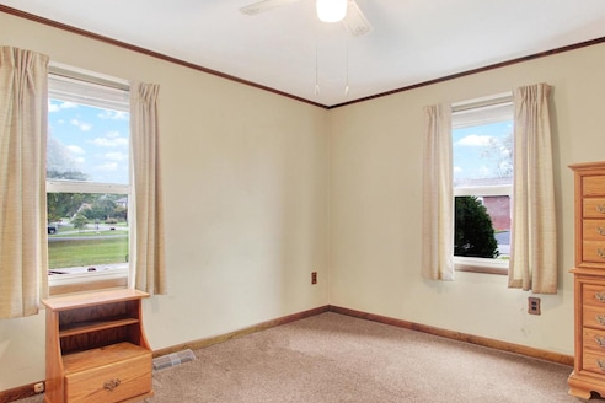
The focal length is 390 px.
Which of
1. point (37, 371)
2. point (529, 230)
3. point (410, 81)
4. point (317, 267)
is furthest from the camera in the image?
point (317, 267)

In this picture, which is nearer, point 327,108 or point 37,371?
point 37,371

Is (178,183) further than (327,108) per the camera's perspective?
No

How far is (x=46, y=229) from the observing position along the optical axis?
2371 millimetres

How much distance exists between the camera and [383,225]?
12.9ft

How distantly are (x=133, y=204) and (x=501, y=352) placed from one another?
306 centimetres

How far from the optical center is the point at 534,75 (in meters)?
3.04

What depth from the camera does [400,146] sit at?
3.82m

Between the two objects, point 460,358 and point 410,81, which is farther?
point 410,81

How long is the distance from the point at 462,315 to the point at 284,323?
165 centimetres

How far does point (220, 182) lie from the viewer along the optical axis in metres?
3.41

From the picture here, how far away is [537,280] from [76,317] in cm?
314

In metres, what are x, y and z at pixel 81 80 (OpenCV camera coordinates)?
(-1.50, -0.82, 2.68)

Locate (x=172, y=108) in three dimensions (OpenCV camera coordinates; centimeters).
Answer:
(-102, -72, 310)

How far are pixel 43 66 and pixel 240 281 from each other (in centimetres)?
217

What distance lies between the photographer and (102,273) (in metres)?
2.76

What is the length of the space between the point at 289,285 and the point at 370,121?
1.88 meters

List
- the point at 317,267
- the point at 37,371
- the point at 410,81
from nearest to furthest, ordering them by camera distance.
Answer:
the point at 37,371
the point at 410,81
the point at 317,267

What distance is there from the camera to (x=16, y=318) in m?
2.31

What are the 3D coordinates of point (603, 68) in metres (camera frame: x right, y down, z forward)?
(2.06, -0.91, 2.74)

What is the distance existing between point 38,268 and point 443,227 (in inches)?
117

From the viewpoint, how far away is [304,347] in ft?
10.6

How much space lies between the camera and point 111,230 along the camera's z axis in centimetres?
286
